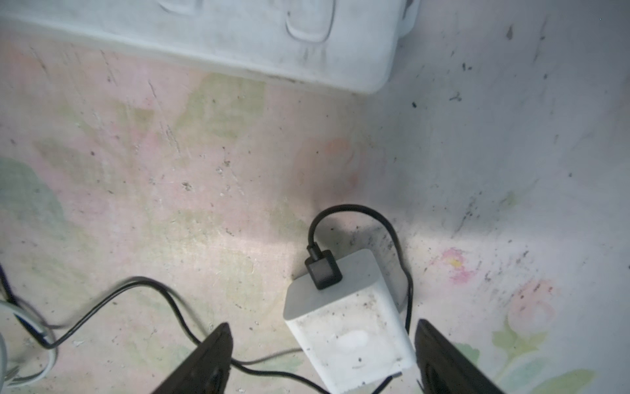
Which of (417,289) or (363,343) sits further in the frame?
(417,289)

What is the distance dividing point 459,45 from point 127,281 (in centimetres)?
21.8

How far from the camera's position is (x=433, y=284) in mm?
141

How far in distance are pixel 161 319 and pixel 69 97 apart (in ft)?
0.412

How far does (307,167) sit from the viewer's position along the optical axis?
0.118 m

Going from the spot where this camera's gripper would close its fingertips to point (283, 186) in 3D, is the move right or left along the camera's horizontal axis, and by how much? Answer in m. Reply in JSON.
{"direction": "left", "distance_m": 0.019}

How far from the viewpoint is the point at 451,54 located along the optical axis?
104 millimetres

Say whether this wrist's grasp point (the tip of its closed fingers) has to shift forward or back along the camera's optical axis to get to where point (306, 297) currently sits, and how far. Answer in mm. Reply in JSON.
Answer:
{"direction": "forward", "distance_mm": 23}

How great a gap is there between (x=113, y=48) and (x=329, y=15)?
0.327 feet

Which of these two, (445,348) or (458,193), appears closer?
(445,348)

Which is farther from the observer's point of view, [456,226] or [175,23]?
[456,226]

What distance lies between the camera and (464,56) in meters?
0.104

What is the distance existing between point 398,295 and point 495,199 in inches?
3.05

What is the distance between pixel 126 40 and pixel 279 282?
12.4cm

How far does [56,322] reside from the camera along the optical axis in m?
0.144

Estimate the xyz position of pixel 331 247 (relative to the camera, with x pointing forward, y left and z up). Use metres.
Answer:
(0.132, -0.008, -0.024)

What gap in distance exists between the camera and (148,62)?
10.2cm

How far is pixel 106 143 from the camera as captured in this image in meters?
0.112

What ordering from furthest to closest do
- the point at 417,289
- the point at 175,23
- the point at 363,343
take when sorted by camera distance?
the point at 417,289
the point at 363,343
the point at 175,23

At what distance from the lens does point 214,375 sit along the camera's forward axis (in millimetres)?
80

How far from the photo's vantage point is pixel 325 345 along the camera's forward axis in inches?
4.48

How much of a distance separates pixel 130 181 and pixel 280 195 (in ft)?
0.262

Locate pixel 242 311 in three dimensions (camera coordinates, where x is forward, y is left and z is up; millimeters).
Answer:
(144, 49, -65)

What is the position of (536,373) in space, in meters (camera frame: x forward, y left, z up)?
(0.166, -0.165, -0.119)

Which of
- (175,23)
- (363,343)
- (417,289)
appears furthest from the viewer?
(417,289)

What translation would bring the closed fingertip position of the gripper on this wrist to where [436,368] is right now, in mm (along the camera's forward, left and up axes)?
(-19, -40, -2)

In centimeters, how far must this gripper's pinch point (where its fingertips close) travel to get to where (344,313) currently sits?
1.8
